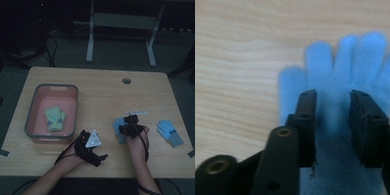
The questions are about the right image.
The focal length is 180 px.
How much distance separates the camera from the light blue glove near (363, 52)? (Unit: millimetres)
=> Depth: 97 millimetres.
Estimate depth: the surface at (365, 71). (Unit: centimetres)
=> Its depth is about 9.5 centimetres.
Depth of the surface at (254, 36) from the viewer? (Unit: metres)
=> It's about 0.152 metres away.
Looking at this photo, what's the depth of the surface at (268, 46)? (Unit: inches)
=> Depth: 5.7 inches.
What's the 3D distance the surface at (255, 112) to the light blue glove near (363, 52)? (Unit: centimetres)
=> Close to 8.3 centimetres.
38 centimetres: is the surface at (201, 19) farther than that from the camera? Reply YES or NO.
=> NO
